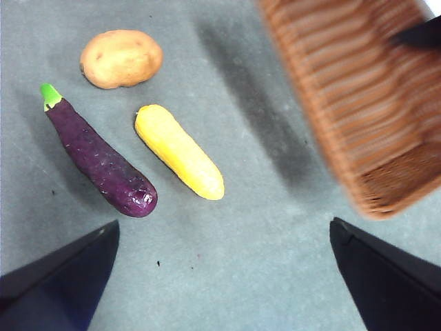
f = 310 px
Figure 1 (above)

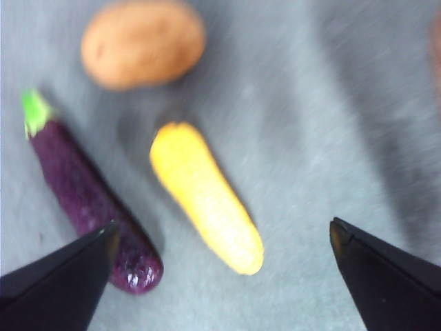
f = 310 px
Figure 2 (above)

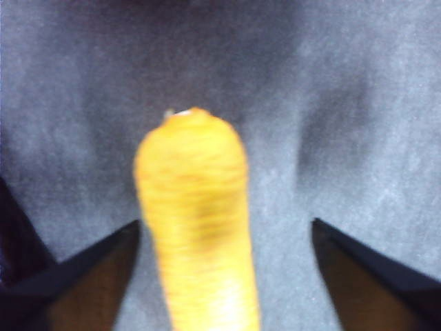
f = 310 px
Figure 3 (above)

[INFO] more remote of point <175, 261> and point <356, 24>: point <356, 24>
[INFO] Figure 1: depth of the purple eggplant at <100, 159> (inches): 12
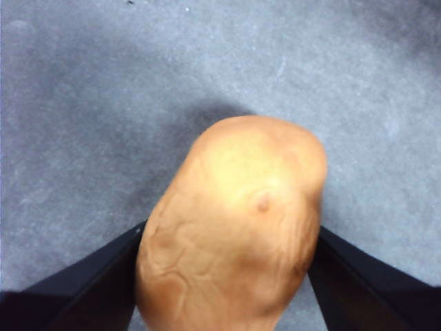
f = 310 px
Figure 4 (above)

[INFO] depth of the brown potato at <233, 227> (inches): 3
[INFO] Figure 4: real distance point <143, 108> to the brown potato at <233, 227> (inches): 4
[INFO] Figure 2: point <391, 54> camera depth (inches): 12
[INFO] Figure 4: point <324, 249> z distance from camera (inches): 4
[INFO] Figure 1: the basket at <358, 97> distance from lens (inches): 15
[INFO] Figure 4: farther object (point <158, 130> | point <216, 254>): point <158, 130>
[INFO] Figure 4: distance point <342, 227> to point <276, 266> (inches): 3
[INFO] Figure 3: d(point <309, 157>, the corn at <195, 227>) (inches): 3
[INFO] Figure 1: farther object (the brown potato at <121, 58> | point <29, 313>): brown potato at <121, 58>
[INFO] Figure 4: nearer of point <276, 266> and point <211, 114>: point <276, 266>
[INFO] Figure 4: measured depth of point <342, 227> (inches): 6
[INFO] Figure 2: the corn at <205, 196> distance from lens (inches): 9
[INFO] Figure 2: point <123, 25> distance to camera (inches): 9
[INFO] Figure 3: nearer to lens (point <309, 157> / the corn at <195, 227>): corn at <195, 227>
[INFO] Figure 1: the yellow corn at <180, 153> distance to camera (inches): 13
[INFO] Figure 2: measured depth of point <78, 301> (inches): 4
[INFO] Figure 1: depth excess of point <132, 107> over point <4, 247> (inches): 4
